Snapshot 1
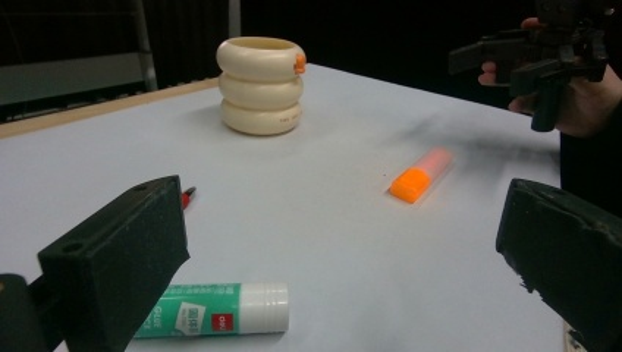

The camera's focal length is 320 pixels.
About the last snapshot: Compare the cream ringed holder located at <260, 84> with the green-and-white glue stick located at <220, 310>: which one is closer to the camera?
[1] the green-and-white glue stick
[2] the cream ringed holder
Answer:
[1]
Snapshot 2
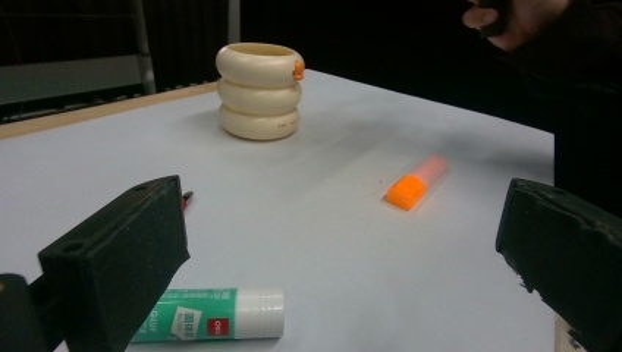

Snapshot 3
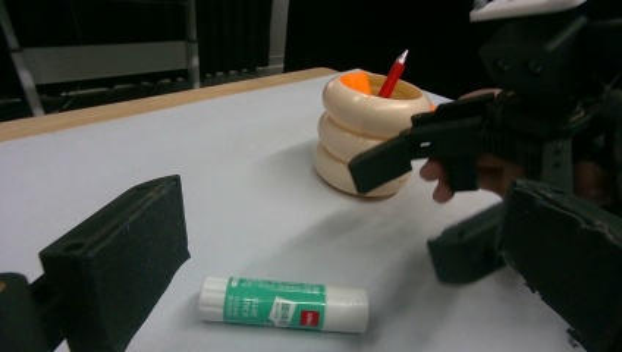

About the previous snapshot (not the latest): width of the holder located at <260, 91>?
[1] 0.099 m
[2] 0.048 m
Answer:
[1]
